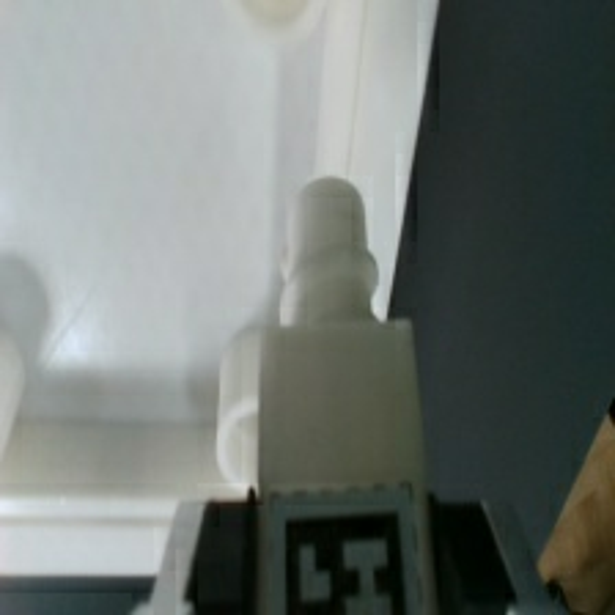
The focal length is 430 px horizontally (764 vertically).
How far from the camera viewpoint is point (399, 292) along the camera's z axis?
195 mm

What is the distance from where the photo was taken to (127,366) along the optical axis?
19.1 centimetres

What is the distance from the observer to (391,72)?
0.141 meters

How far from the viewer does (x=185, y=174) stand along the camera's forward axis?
16.3 cm

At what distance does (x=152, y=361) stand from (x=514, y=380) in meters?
0.177

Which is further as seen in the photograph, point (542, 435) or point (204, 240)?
point (542, 435)

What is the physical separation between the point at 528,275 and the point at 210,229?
144mm

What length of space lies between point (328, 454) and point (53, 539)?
166mm

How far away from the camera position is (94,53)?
0.145 m

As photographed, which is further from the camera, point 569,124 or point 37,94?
point 569,124

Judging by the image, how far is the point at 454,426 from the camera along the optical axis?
0.230 meters

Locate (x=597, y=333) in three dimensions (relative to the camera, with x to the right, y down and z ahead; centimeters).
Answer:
(14.3, 0.9, 21.9)

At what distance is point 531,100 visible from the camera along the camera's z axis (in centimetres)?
17.1

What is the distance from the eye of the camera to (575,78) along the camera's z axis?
0.170 meters

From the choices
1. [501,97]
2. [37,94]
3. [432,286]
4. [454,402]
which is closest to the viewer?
[37,94]

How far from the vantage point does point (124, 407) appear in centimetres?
19.8

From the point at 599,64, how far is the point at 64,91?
0.198 m

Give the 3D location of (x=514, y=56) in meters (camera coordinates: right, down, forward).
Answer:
(0.077, -0.052, 0.164)

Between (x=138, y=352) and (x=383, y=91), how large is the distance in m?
0.120

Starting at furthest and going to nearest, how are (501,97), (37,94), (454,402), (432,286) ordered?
(454,402), (432,286), (501,97), (37,94)

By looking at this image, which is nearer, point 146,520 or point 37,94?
point 37,94

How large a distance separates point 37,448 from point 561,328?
0.807 ft

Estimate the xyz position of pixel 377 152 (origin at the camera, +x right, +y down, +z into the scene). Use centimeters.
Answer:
(2.3, -2.9, 14.9)
